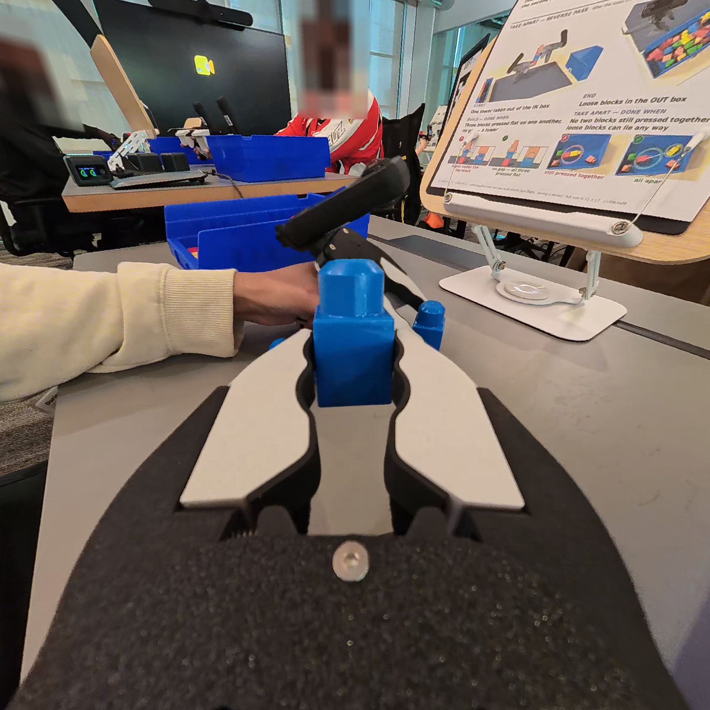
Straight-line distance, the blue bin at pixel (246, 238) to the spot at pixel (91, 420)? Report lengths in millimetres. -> Around 269 mm.
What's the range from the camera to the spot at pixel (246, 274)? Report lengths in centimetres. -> Its depth is about 30.3 cm.
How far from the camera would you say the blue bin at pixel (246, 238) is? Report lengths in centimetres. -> It's roughly 39.9 cm from the lens.
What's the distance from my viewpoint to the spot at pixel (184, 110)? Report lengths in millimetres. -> Somewhere near 2973 mm.
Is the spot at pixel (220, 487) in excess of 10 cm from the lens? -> No.
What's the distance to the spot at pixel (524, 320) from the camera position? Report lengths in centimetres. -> That's 39.1 cm.
